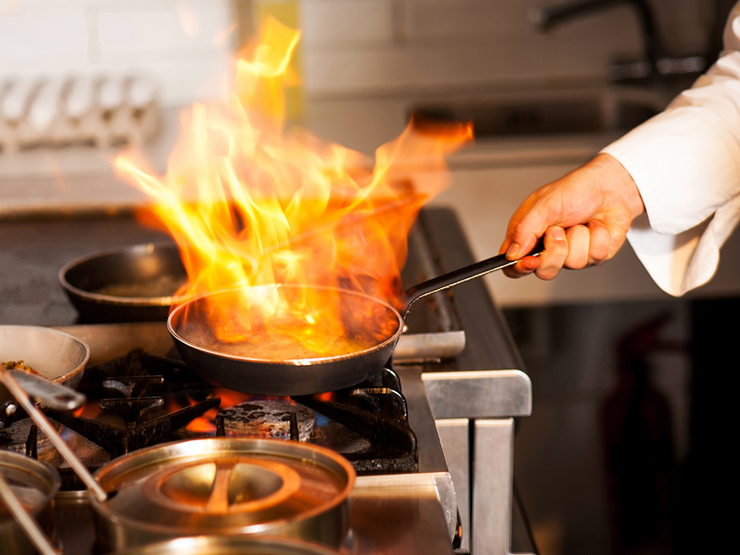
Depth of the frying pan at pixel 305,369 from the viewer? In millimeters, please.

1298 mm

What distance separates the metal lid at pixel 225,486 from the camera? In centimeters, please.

112.8 cm

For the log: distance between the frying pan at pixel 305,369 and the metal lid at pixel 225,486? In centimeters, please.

20.5 cm

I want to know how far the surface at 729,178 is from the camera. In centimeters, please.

171.7 cm

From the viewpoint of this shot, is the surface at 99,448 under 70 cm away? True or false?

false

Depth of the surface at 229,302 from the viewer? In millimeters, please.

1533 mm

